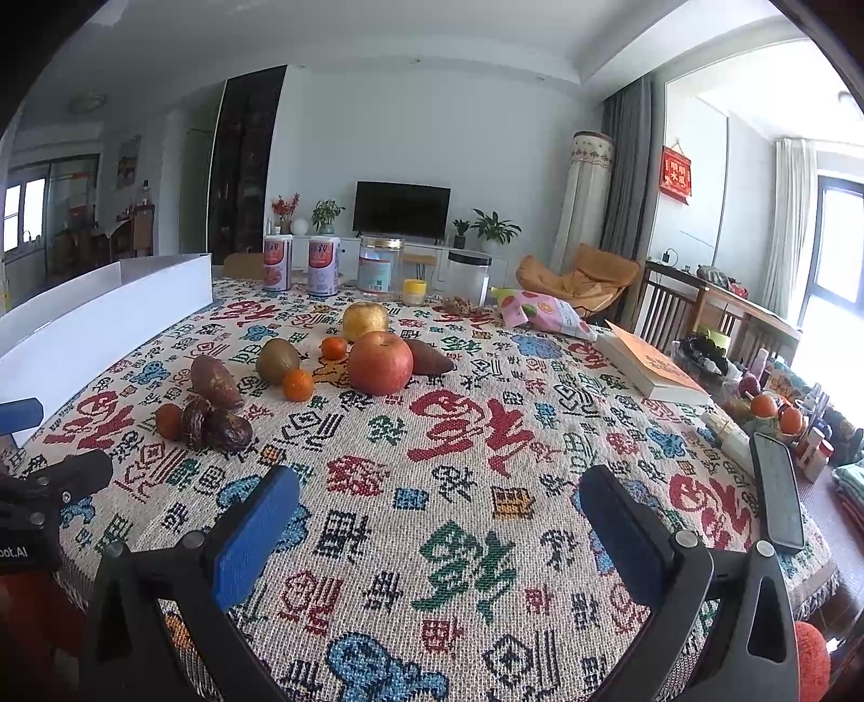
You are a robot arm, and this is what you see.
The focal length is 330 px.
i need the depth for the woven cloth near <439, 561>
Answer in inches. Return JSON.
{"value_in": 7.1}

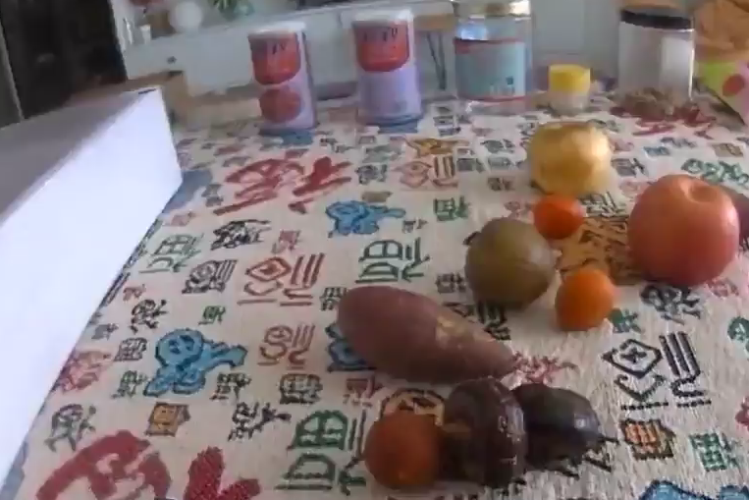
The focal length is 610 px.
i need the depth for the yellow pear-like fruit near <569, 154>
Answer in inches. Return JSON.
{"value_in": 16.3}

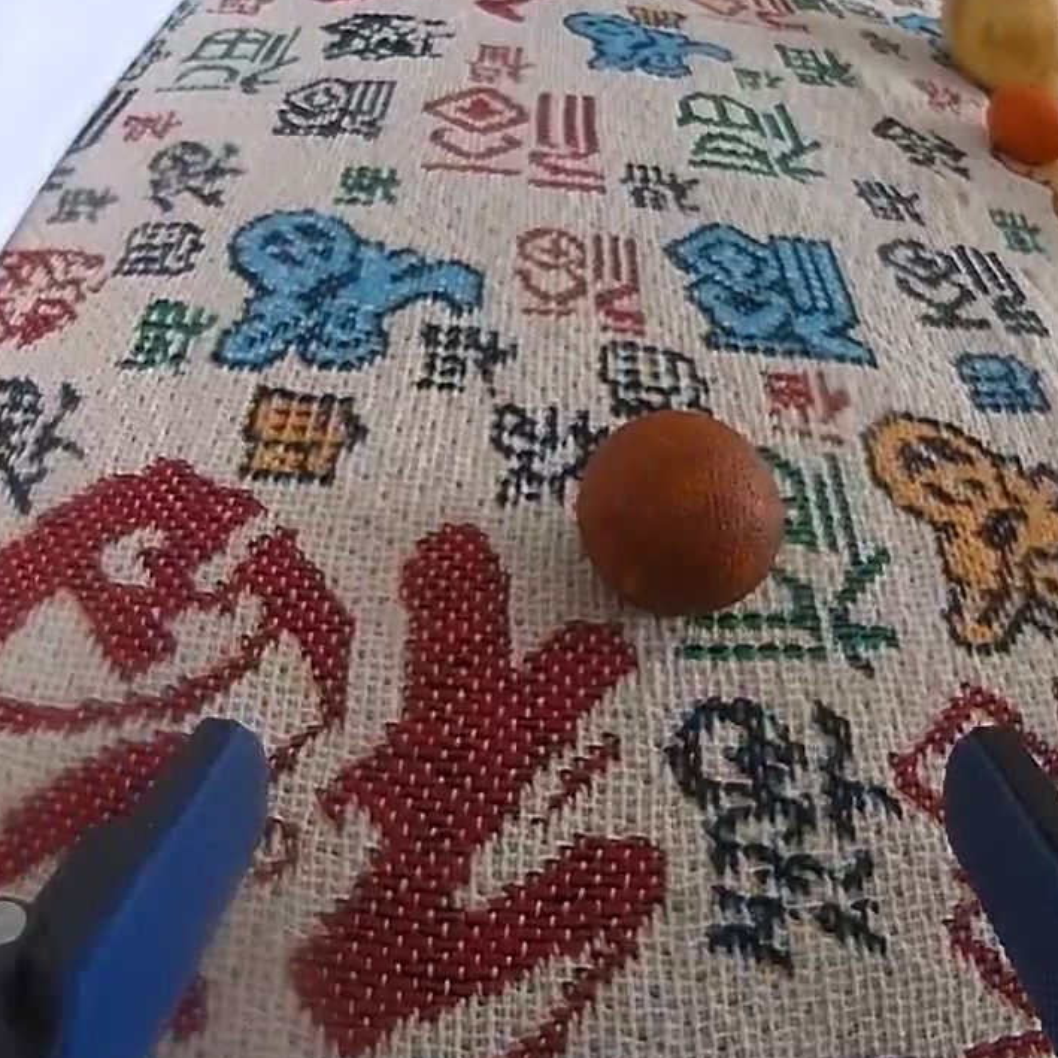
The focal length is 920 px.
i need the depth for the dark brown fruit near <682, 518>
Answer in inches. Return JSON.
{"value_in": 5.1}

